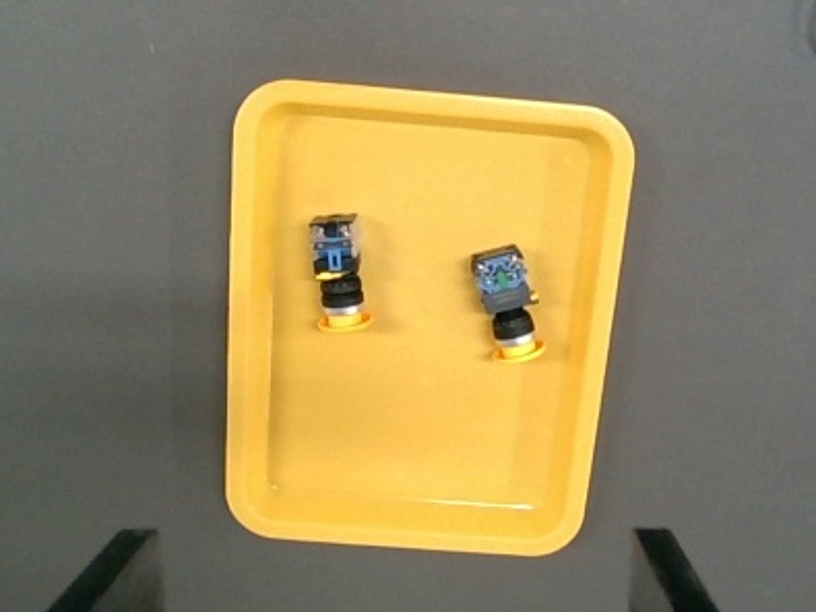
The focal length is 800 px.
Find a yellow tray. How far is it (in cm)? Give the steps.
Position in the image: (389, 433)
Endpoints: (401, 547), (438, 94)
Size in the image = √((438 − 401)² + (547 − 94)²) = 455 px
Real size ≈ 33.5 cm
Distance = focal length × real size ÷ size in the image = 800 × 33.5 ÷ 455 = 58.9 cm
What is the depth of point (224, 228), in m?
0.567
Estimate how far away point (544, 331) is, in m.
0.584
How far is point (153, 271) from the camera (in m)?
0.575
